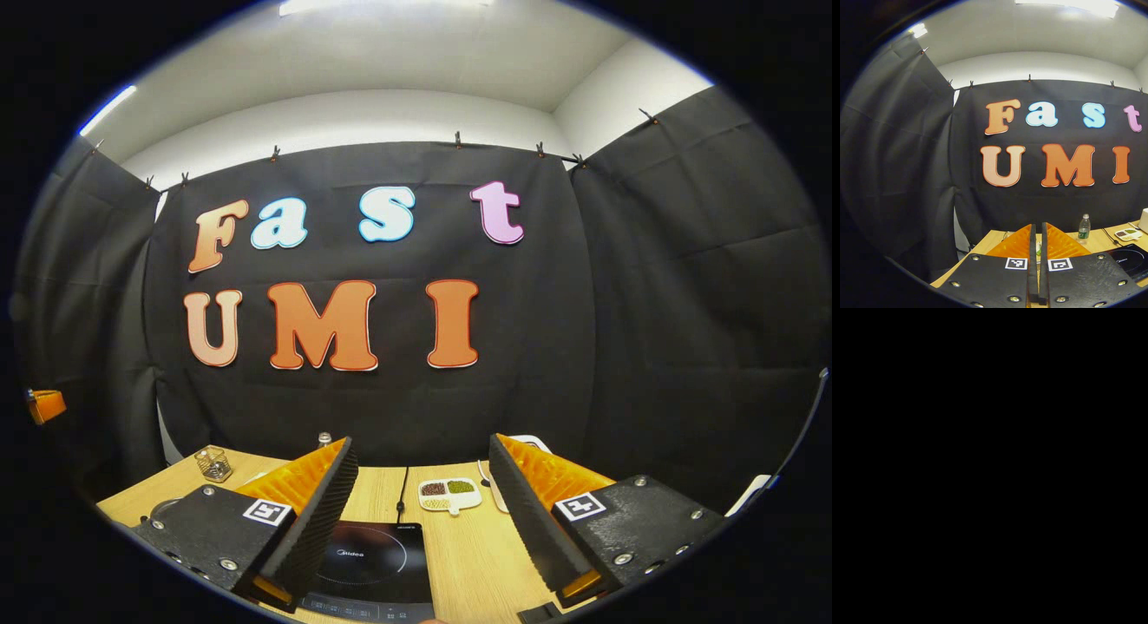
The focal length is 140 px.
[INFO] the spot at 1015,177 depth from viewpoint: 34.8in
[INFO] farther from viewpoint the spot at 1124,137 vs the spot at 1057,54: the spot at 1057,54
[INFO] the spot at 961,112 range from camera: 45.2in
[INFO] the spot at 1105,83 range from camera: 31.3in
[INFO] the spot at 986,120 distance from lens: 41.3in
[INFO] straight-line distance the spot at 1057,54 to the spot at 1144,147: 60.0in
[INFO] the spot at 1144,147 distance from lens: 21.6in
